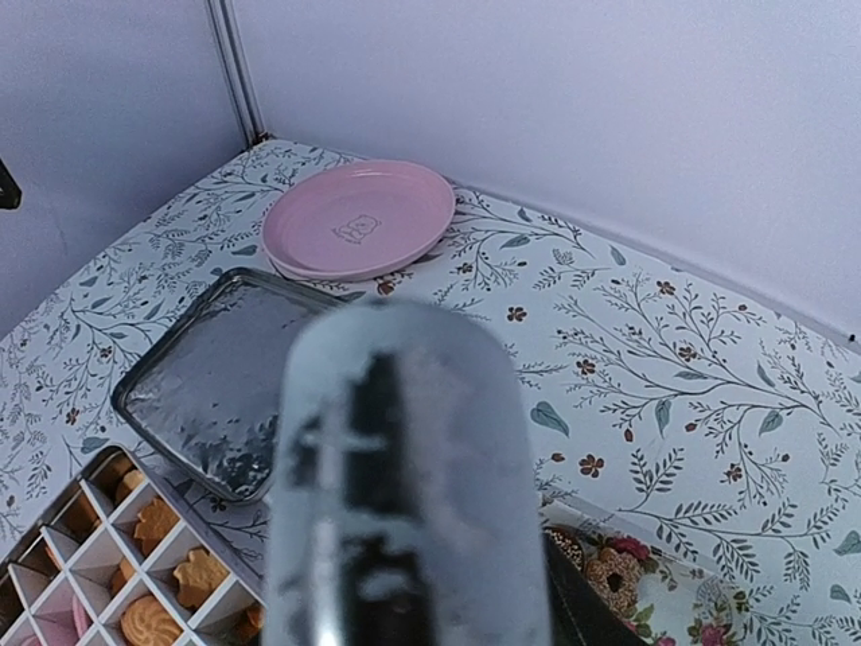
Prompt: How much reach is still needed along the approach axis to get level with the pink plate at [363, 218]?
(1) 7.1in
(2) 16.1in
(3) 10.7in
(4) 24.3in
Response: 2

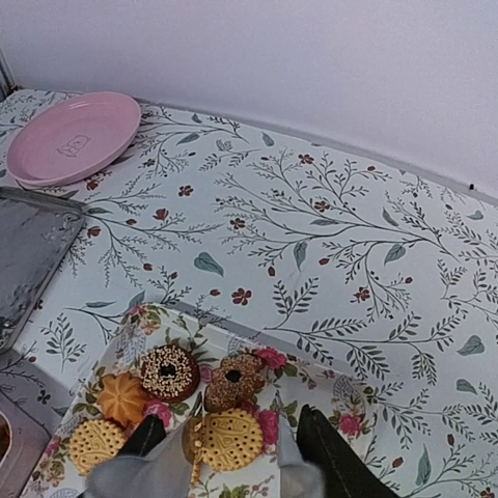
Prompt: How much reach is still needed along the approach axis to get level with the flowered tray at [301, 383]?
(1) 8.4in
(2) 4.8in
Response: 2

